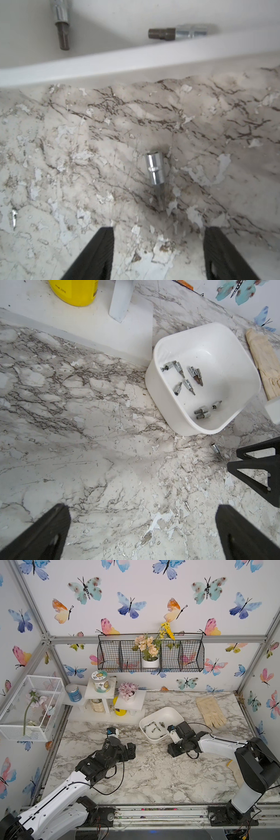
Operator: For alignment with the white box seen at (87, 65), what lateral step should the arm take? Give it in inches. Tell me briefly.
Robot: 0.8 in to the left, more or less.
